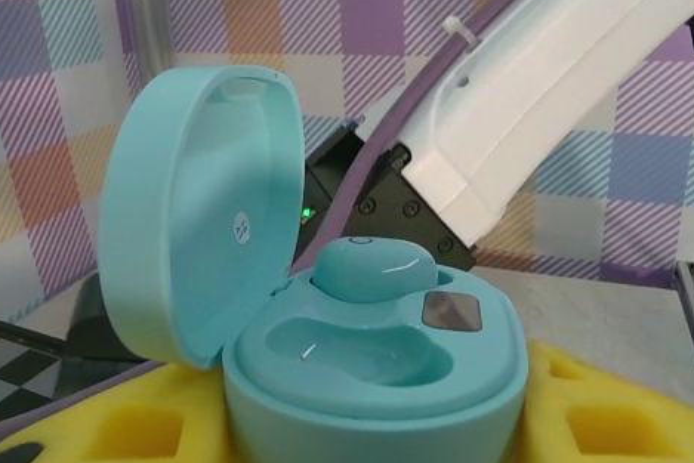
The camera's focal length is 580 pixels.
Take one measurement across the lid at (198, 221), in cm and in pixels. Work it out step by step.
Physical size ≈ 3.4 cm
Endpoints: (182, 362), (216, 66)
Size in pixels = sqrt((216 - 182)^2 + (362 - 66)^2) = 298 px
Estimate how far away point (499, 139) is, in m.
0.223
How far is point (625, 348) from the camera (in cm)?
56.8
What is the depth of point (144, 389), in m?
0.070
